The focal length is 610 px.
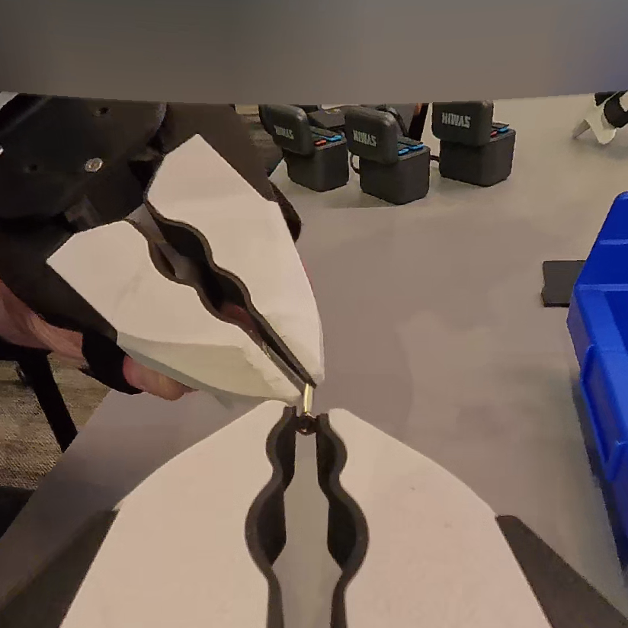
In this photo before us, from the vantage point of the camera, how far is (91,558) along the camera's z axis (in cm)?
8.1

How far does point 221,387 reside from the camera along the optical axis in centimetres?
16.8

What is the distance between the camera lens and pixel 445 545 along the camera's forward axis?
3.33 inches

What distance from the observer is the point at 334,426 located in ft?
0.382

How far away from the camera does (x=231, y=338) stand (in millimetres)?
166

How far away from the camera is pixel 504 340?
42.8 cm

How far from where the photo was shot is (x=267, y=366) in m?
0.164
